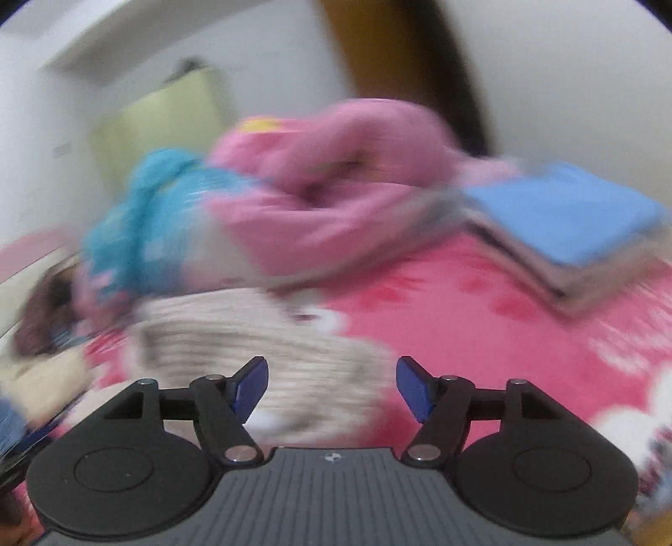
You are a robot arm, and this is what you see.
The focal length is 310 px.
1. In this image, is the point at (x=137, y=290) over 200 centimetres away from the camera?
no
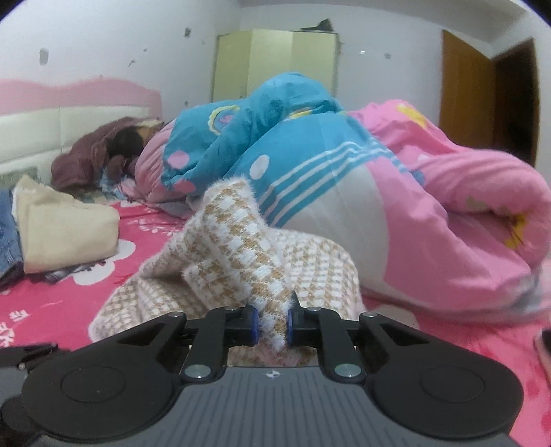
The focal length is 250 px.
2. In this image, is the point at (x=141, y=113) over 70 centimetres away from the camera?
yes
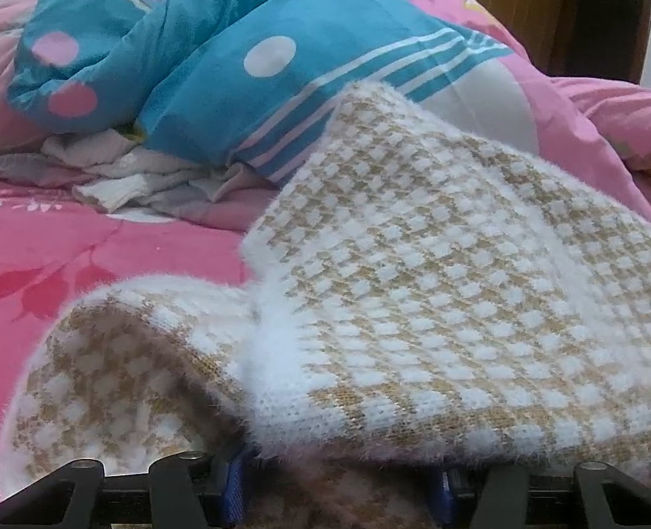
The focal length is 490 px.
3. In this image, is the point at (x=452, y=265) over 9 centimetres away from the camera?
yes
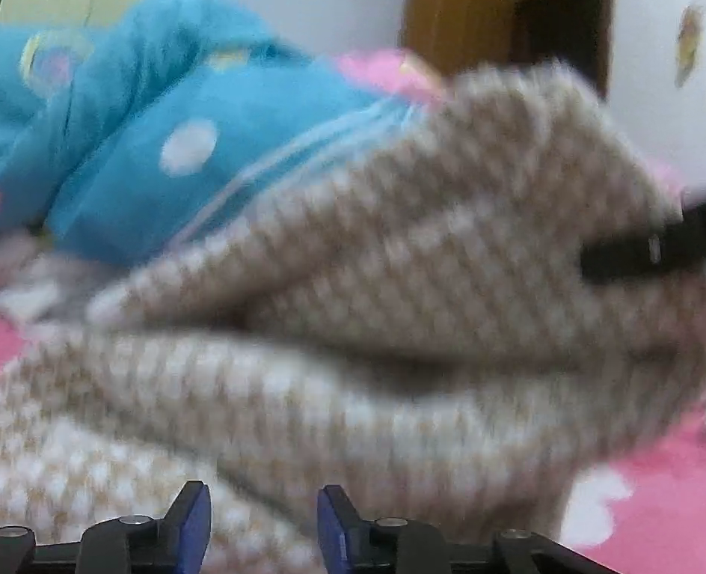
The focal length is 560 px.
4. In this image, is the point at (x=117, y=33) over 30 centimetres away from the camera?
yes
